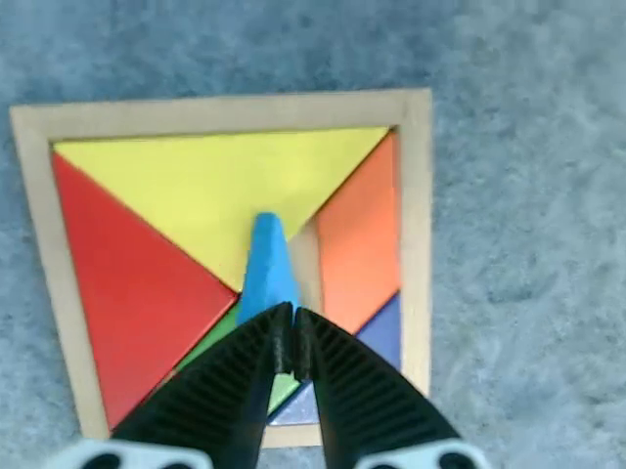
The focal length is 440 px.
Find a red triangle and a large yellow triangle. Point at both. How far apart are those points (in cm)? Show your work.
Red triangle: pixel (153, 302), depth ≈ 13.9 cm
Large yellow triangle: pixel (201, 188), depth ≈ 13.1 cm
Offset across the image ≈ 3.9 cm
Depth offset = 13.9 - 13.1 = 0.8 cm
Distance = sqrt(offset across the image^2 + depth offset^2) = sqrt(3.9^2 + 0.8^2) = 4.0 cm
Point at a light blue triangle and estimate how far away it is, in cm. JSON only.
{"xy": [270, 283], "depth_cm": 12.4}
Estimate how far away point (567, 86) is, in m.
0.14
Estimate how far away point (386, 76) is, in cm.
13.4
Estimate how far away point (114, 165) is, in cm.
12.8
